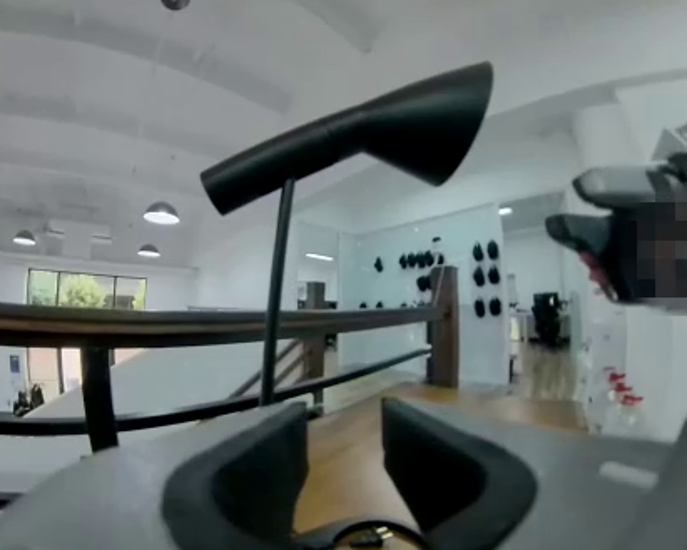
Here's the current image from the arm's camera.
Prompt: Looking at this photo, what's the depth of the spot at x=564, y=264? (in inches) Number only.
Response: 164.7

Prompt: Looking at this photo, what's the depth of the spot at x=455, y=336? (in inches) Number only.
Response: 69.2

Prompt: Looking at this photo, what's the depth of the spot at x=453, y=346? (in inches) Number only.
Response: 68.0

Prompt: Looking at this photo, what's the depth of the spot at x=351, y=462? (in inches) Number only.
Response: 20.5

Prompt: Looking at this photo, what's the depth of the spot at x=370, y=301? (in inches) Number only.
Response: 201.0

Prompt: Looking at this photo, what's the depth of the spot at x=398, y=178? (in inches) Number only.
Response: 176.8

